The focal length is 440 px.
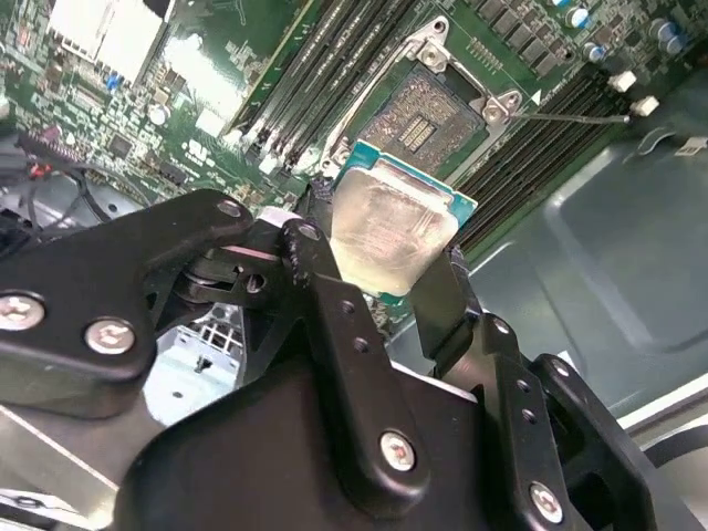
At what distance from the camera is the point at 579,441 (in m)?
0.097

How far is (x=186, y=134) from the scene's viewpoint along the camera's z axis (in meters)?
0.251

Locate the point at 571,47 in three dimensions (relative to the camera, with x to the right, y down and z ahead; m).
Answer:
(0.112, -0.110, 0.221)

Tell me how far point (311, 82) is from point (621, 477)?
21.3 centimetres

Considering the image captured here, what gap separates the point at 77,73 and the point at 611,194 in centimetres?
29.4

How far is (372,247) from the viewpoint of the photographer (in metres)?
0.149

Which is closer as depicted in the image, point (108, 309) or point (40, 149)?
point (108, 309)

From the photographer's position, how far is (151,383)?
25.2cm

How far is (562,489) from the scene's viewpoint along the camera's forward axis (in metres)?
0.071

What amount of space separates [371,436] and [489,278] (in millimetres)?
233

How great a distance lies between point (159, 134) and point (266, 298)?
0.187 m

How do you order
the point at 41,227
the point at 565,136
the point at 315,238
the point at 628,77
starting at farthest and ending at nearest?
the point at 41,227
the point at 565,136
the point at 628,77
the point at 315,238

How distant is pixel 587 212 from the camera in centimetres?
24.3

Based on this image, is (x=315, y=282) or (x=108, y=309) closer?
(x=108, y=309)

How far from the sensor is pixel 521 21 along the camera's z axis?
21.3 cm

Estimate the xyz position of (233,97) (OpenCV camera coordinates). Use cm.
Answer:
(-6.4, -9.0, 23.8)

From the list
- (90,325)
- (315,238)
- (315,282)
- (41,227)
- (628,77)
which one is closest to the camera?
(90,325)

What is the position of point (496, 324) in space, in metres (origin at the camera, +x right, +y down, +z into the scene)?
(0.040, 0.017, 0.121)

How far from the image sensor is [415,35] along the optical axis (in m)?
0.217

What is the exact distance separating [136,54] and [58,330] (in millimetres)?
210

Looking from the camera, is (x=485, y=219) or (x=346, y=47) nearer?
(x=346, y=47)

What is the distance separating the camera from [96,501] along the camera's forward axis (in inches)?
2.16

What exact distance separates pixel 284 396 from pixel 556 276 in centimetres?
20.3
